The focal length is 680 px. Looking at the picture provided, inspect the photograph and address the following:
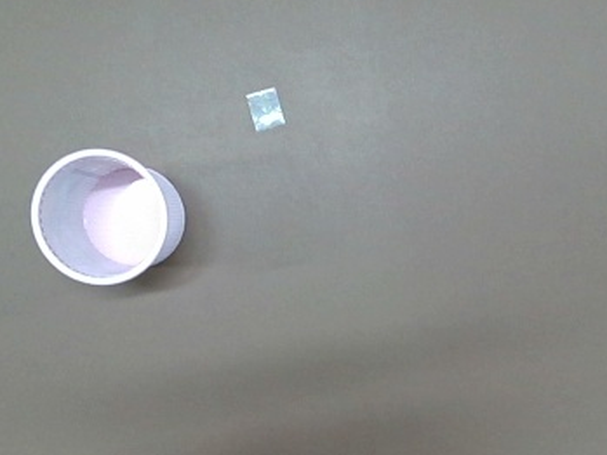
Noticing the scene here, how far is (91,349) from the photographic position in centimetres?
55.1

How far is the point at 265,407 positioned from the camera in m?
0.553

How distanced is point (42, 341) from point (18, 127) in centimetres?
17.1

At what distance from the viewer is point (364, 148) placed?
0.551m

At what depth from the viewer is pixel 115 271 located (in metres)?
0.491

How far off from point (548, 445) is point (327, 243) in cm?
25.8

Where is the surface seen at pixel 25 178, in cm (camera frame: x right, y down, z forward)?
(-22.0, -3.8, 54.9)

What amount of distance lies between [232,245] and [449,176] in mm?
185

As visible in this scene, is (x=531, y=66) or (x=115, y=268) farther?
(x=531, y=66)

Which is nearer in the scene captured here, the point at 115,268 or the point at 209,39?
the point at 115,268

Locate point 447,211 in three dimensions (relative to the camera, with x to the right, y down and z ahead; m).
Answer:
(0.118, -0.013, 0.552)

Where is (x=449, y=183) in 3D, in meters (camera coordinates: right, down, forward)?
(0.119, -0.035, 0.552)

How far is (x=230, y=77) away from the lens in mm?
549

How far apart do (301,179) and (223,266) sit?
0.310 ft

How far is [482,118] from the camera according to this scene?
0.551 m

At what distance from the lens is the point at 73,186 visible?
1.632 ft

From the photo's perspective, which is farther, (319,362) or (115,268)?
(319,362)

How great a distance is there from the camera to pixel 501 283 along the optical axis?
553 millimetres

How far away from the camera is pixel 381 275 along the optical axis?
0.552 metres

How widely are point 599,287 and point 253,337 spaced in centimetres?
29.2

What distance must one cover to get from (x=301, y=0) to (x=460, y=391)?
1.119 feet
